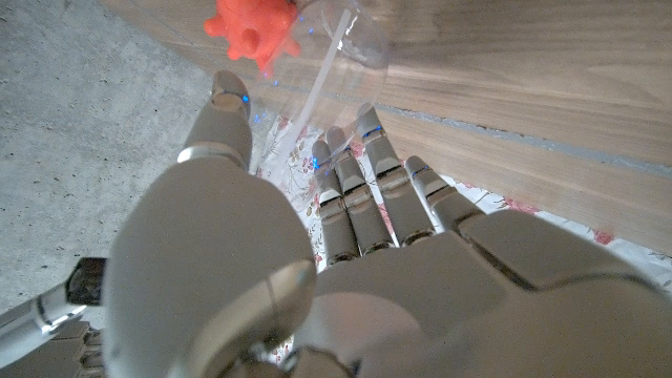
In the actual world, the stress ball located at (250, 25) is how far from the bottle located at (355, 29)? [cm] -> 6.9
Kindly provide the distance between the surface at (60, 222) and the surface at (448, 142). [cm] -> 86.9
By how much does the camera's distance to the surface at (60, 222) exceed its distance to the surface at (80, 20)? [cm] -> 9.5
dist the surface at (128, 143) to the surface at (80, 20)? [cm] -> 24.1
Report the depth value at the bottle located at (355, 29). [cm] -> 12.8
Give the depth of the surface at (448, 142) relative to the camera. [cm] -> 30.0
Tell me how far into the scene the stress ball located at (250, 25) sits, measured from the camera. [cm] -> 14.8
